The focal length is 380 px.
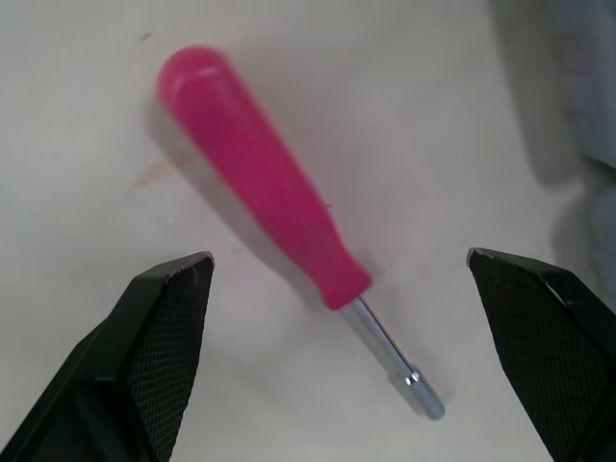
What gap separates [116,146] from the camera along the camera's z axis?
0.11 metres

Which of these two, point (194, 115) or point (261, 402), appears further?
point (261, 402)

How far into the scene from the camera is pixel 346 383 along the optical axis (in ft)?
0.50

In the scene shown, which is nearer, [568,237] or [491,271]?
[491,271]

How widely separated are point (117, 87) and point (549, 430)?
126mm

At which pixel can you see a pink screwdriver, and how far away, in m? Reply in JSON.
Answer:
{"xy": [265, 192], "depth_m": 0.106}

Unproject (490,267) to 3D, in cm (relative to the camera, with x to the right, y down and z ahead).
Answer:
(4.5, 0.8, 9.2)

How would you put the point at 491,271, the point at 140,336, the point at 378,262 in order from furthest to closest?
1. the point at 378,262
2. the point at 491,271
3. the point at 140,336

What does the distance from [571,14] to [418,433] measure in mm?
167

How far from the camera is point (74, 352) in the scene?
0.06m

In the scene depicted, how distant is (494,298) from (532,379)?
21 millimetres

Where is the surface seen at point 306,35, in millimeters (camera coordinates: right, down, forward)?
(0, -55, 104)

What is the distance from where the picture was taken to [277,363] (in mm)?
142

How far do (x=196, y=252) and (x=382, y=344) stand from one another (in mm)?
80

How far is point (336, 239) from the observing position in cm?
11.8

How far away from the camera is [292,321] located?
138 mm

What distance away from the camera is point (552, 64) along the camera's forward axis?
11.1cm

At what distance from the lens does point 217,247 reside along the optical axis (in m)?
0.12
